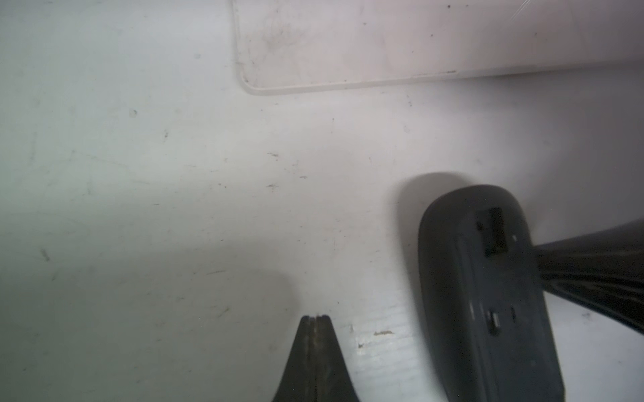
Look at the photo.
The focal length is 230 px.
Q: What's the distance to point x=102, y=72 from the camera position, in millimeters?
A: Approximately 121 millimeters
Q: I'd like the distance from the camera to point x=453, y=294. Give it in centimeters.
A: Approximately 10.2 centimeters
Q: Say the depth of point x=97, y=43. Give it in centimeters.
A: Approximately 12.4 centimeters
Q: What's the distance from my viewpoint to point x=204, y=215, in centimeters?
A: Approximately 11.5 centimeters
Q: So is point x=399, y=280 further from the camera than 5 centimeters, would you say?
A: Yes
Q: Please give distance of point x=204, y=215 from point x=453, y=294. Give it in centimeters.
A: Approximately 12.5 centimeters
